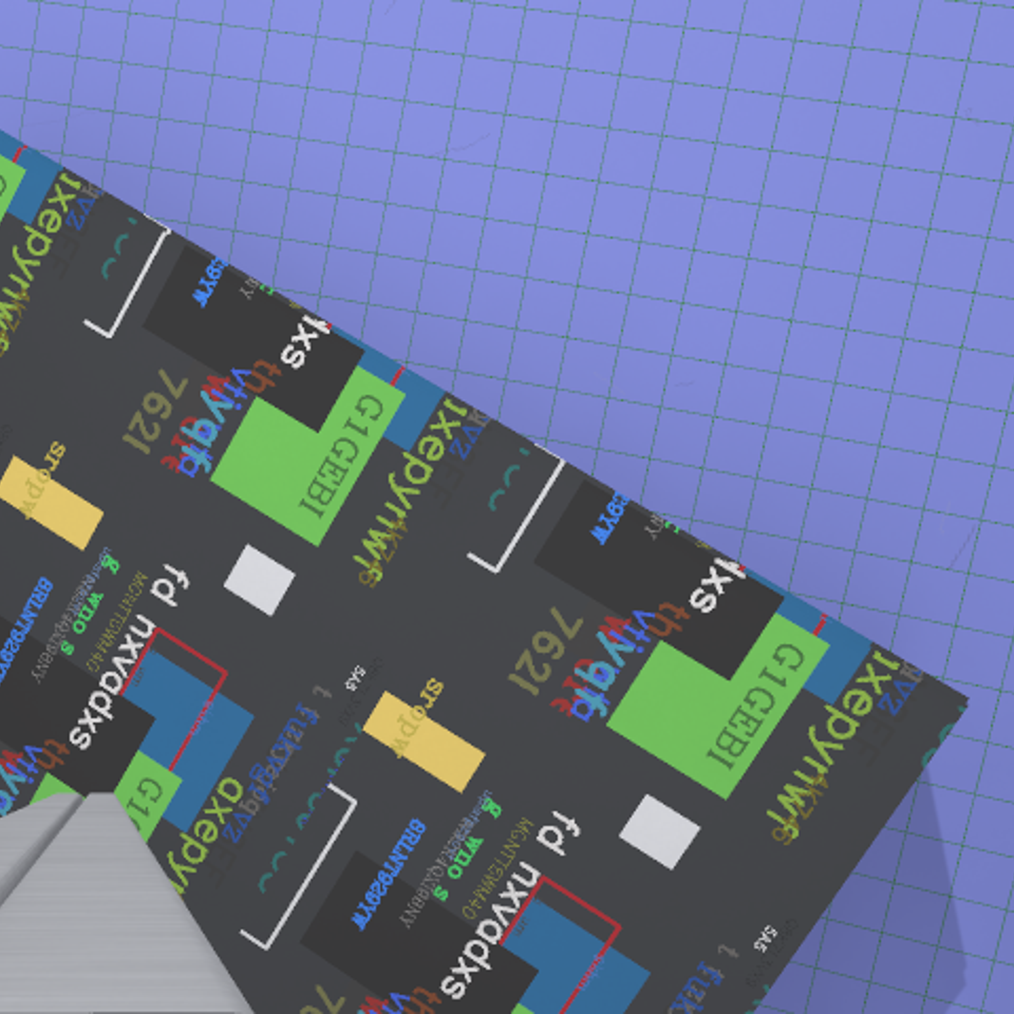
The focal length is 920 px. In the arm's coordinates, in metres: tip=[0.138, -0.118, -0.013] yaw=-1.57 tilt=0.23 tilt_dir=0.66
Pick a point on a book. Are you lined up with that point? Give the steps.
Book: at (263, 630)
Spot straight below the gripper: (219, 713)
Error right in the image ≈ 0.008 m
Error up in the image ≈ 0.015 m
Image right, in the arm's axes = (cos(yaw), sin(yaw)) = (cos(-1.57), sin(-1.57)) = (0.001, -1.000)
Image up, in the arm's axes = (-sin(yaw), cos(yaw)) = (1.000, 0.001)
Move = error right * image right + error up * image up = 0.008 * (0.001, -1.000) + 0.015 * (1.000, 0.001) = (0.015, -0.008) m
Target = tip + move = (0.138, -0.118) + (0.015, -0.008) = (0.153, -0.126) m
Distance to move = sqrt(0.015^2 + (-0.008)^2) = 0.017 m
Lined up (within 0.02 m)? 0.017 < 0.02, so yes
